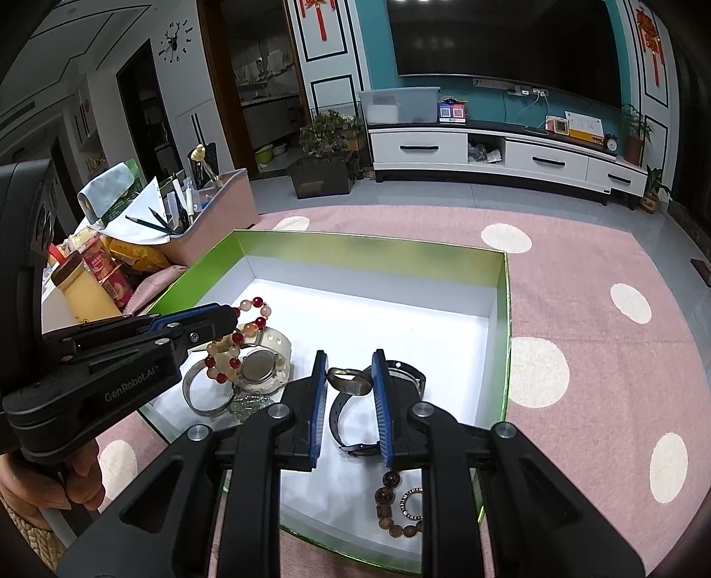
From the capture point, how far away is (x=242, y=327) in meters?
0.18

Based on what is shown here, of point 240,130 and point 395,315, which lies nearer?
point 395,315

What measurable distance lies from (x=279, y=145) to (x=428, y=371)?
3586 mm

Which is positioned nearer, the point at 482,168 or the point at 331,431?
the point at 331,431

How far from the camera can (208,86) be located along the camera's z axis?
173.3cm

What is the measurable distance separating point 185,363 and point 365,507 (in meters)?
0.22

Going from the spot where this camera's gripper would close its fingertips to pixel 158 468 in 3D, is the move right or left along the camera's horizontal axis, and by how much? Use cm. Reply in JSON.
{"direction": "left", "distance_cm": 4.9}

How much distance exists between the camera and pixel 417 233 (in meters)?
0.35

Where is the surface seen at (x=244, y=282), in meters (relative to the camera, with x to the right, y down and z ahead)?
(-0.128, -0.007, 0.309)

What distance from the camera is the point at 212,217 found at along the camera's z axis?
37.8 centimetres

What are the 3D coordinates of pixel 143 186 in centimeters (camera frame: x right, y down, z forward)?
(-50.0, -24.6, 48.1)

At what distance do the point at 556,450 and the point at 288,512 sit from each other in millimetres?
186

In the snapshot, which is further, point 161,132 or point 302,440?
point 161,132

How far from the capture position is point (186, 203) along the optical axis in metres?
0.37

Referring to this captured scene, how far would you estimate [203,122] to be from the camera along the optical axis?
2016 millimetres

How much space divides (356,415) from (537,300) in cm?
20.6

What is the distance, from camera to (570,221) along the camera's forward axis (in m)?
0.31

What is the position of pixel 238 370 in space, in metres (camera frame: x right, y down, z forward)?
(-0.092, 0.066, 0.203)

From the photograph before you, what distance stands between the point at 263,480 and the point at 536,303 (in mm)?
274

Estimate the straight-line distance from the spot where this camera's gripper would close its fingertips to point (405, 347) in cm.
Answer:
10.0

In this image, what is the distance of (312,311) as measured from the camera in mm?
269

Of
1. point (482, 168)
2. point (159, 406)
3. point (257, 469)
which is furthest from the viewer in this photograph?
point (482, 168)

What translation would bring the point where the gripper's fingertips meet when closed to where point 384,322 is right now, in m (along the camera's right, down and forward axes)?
(0.028, -0.007, 0.115)

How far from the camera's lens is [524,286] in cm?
24.8

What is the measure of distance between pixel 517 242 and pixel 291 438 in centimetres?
35.0

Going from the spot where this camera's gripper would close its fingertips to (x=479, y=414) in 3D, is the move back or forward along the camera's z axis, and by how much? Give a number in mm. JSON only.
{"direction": "forward", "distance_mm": 22}

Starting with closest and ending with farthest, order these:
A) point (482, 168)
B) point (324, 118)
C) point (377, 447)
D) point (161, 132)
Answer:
1. point (377, 447)
2. point (482, 168)
3. point (324, 118)
4. point (161, 132)
